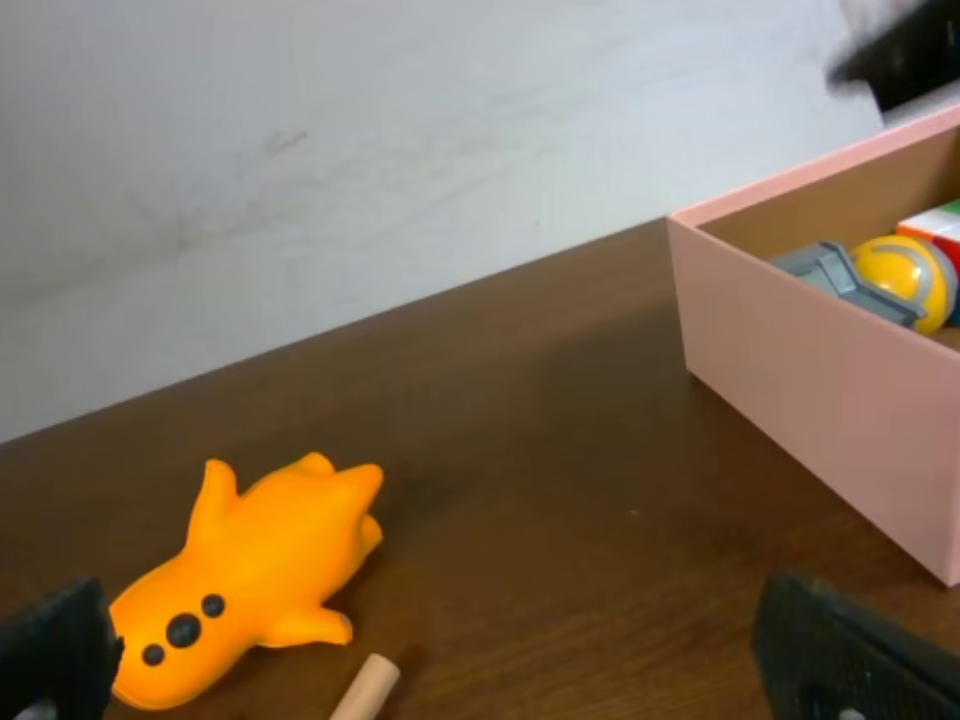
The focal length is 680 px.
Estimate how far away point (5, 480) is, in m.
0.579
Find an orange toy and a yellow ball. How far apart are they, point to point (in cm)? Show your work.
Orange toy: at (280, 542), depth ≈ 31.0 cm
Yellow ball: at (902, 264), depth ≈ 34.2 cm
Difference in the image plane ≈ 33.8 cm
Depth difference = 34.2 − 31.0 = 3.2 cm
Straight-line distance = √(difference in the image plane² + depth difference²) = √(33.8² + 3.2²) = 34.0 cm
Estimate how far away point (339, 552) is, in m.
0.325
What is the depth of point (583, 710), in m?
0.255
